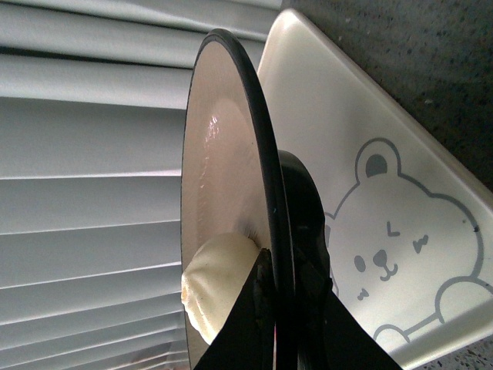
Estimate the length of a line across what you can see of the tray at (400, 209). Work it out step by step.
Physical size ≈ 18.2 cm
Edge pixels: (338, 48), (454, 350)
Size in pixels = √((454 − 338)² + (350 − 48)²) = 324 px
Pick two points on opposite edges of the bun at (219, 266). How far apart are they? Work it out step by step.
Physical size ≈ 5.0 cm
Edge pixels: (191, 324), (236, 234)
Size in pixels = √((236 − 191)² + (324 − 234)²) = 101 px
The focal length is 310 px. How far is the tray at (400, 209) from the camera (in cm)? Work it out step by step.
Depth = focal length × physical size ÷ size in pixels = 310 × 18.2 ÷ 324 = 17.4 cm
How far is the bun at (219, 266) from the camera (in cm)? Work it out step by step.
Depth = focal length × physical size ÷ size in pixels = 310 × 5.0 ÷ 101 = 15.3 cm
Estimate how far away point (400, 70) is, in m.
0.16
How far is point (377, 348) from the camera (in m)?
0.06
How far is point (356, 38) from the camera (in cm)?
19.1
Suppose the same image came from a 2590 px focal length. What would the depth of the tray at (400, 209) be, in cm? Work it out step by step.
Depth = focal length × physical size ÷ size in pixels = 2590 × 18.2 ÷ 324 = 145.5 cm
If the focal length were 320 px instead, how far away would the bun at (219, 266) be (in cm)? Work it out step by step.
Depth = focal length × physical size ÷ size in pixels = 320 × 5.0 ÷ 101 = 15.8 cm
